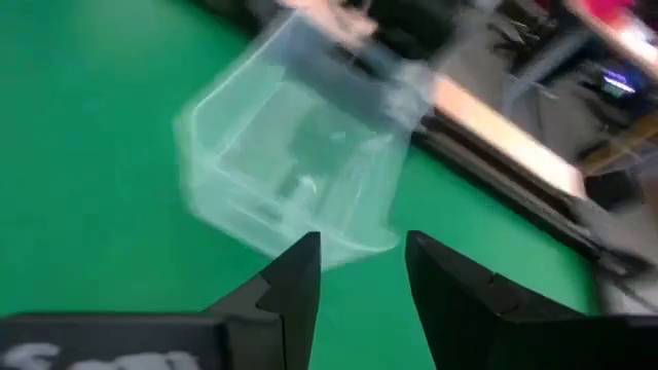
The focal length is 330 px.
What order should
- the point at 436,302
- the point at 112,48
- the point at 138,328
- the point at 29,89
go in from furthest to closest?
the point at 112,48, the point at 29,89, the point at 436,302, the point at 138,328

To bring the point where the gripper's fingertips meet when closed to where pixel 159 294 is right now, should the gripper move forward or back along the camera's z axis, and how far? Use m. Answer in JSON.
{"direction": "forward", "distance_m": 0.098}

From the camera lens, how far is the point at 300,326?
7.3 cm

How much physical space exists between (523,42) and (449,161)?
8.890ft

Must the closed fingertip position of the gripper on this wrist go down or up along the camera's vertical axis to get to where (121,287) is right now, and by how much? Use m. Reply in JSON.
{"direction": "down", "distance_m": 0.041}

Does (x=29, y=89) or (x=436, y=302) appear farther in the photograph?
(x=29, y=89)

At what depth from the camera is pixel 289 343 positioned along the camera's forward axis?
62 mm

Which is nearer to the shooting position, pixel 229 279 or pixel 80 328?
pixel 80 328

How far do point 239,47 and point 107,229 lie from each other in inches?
9.14

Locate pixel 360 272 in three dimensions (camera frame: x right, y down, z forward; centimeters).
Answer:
(2.5, 7.0, 27.7)

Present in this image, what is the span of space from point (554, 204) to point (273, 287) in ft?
1.56

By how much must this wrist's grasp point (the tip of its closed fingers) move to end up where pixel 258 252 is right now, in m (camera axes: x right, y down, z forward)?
(-0.064, 0.029, 0.139)

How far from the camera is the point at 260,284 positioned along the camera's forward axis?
0.07m

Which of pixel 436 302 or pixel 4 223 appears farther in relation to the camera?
pixel 4 223

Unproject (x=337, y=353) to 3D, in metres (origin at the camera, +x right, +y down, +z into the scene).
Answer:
(0.005, 0.117, 0.236)

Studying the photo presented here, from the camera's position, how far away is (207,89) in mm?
307

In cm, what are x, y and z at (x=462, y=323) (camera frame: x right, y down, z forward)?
(2.8, 2.8, 7.0)

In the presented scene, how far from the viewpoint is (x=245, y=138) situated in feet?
0.95

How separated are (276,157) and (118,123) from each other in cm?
12.3

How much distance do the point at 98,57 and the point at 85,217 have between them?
0.15m

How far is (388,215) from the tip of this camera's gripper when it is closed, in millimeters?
216

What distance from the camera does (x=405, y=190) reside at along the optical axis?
1.151 feet

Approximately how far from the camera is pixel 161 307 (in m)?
0.20

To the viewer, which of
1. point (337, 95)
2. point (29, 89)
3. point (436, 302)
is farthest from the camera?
point (337, 95)

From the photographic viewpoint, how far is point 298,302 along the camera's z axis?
6.9 centimetres

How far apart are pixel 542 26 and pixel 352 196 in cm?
279.4

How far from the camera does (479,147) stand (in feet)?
1.35
